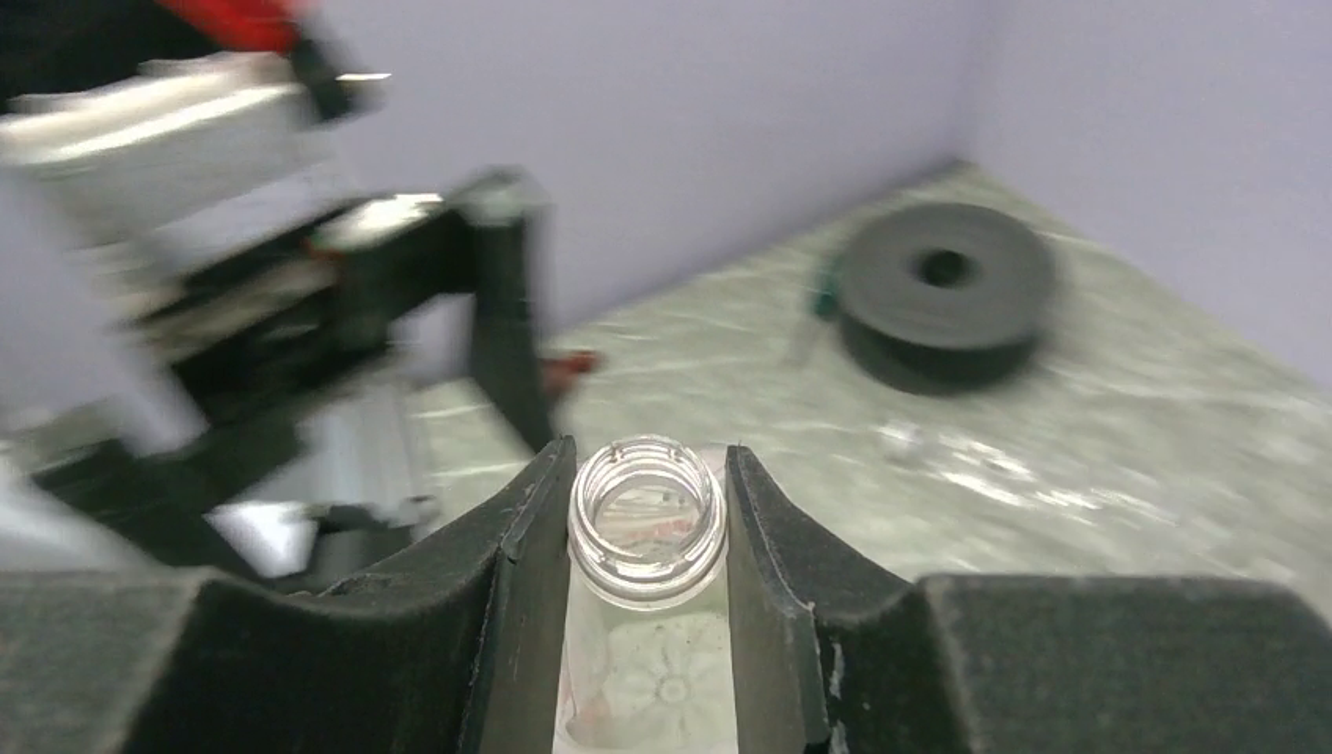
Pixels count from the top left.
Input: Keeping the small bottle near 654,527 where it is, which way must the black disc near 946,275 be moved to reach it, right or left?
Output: left
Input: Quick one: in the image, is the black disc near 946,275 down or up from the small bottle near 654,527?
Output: up
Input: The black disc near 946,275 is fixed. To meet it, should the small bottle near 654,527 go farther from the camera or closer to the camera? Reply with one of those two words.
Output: farther
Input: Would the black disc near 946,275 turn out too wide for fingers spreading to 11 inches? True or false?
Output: false
